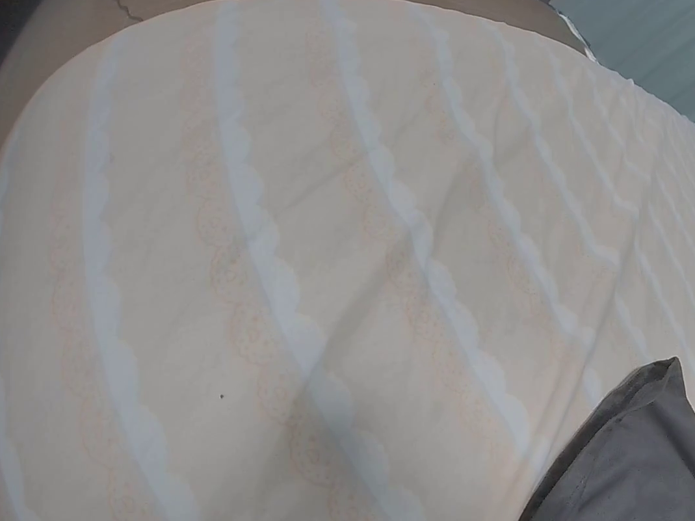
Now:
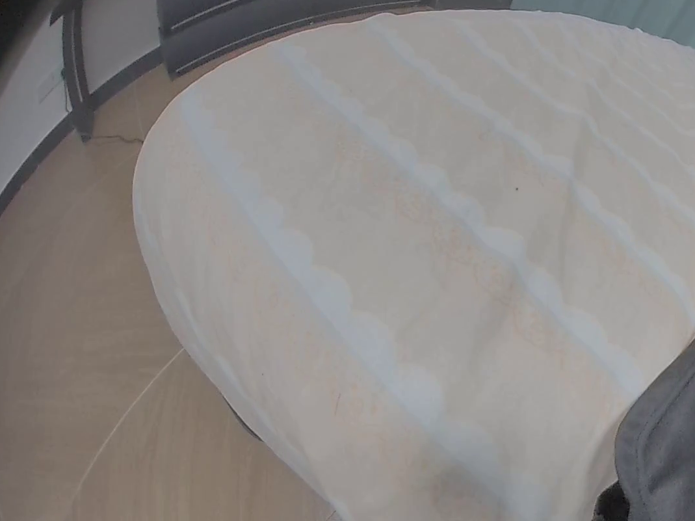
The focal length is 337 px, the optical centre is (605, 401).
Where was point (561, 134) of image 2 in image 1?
[359, 257]
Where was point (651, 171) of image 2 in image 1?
[488, 326]
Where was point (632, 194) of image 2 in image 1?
[426, 381]
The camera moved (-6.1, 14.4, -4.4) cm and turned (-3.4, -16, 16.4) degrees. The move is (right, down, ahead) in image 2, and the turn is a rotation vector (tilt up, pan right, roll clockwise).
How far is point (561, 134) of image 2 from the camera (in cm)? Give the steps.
Match in image 1: (359, 257)
Lens distortion: too large to triangulate
Depth ≈ 20.1 cm
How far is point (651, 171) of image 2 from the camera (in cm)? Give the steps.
Match in image 1: (488, 326)
Lens distortion: too large to triangulate
Depth ≈ 23.8 cm
